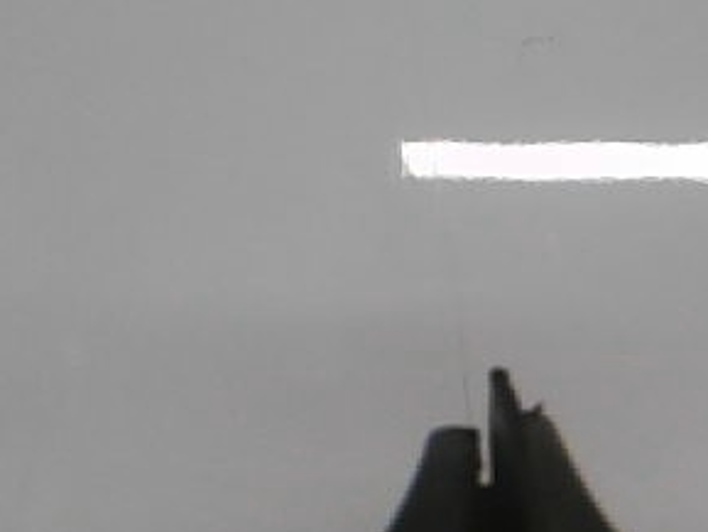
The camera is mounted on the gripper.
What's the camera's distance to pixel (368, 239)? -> Depth: 13 inches.
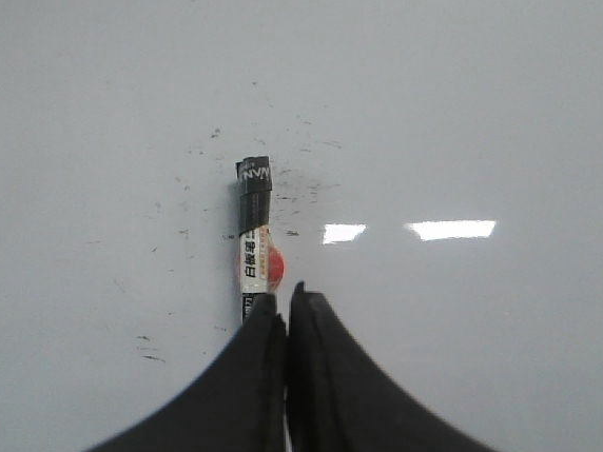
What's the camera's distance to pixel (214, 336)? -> Depth: 13 inches.
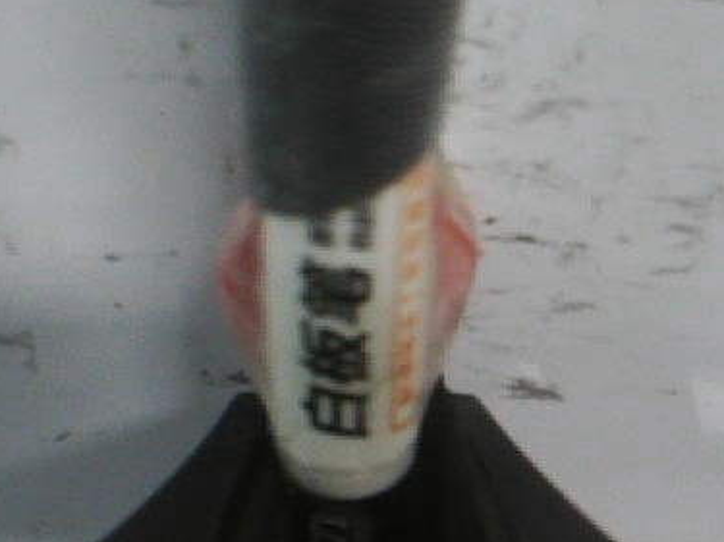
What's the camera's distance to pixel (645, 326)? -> Depth: 5 inches.
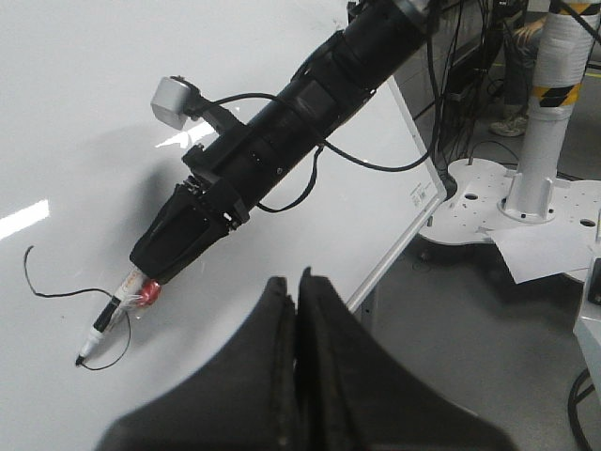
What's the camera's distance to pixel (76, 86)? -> Depth: 16 inches.
